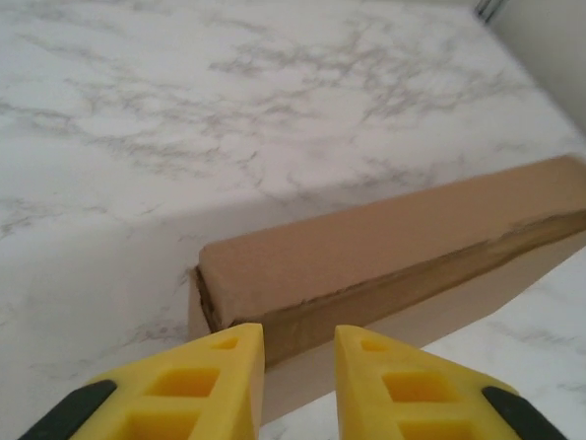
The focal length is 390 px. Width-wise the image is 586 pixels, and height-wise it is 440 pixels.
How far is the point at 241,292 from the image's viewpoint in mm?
138

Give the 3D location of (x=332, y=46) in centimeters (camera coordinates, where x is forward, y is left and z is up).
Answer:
(55.3, -5.7, 24.8)

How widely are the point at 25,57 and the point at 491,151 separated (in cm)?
56.6

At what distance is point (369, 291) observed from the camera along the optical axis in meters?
0.155

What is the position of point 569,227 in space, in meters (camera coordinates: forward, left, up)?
(0.211, -0.154, -0.004)

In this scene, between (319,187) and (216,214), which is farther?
(319,187)

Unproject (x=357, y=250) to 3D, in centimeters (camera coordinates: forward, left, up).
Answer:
(15.3, -2.5, -1.2)

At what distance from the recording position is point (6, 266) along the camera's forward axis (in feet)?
0.942

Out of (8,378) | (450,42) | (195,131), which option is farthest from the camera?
(450,42)

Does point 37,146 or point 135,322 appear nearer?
point 135,322

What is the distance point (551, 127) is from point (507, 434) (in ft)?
2.232

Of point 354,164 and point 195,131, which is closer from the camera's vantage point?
point 195,131

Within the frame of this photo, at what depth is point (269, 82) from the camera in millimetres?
476

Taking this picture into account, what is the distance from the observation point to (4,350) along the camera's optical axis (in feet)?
0.848

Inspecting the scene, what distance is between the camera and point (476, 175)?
0.484 metres

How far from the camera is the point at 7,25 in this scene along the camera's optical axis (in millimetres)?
416

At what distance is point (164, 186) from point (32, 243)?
0.375 ft

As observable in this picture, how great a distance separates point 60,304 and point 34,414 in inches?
2.89

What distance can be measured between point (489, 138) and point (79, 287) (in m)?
0.528

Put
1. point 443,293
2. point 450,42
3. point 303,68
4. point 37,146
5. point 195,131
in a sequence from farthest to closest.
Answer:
point 450,42 > point 303,68 > point 195,131 > point 37,146 > point 443,293

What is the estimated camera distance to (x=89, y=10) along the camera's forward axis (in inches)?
18.22

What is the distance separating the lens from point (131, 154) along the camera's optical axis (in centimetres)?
36.9

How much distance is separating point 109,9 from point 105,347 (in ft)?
1.349
